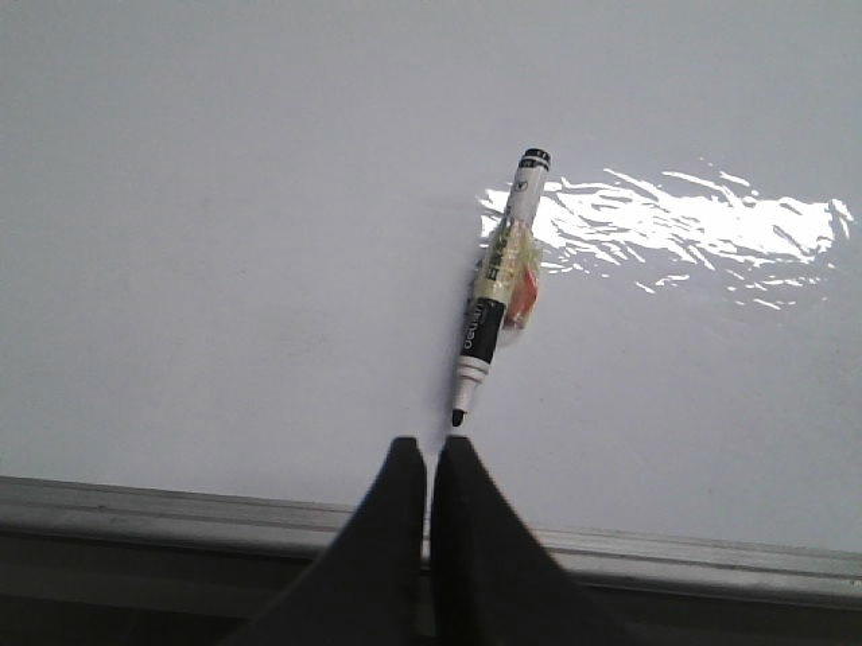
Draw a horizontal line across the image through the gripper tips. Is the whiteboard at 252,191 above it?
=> yes
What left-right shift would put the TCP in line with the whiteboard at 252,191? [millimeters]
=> left 86 mm
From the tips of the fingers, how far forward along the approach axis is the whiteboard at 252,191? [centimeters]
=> approx. 23.5 cm
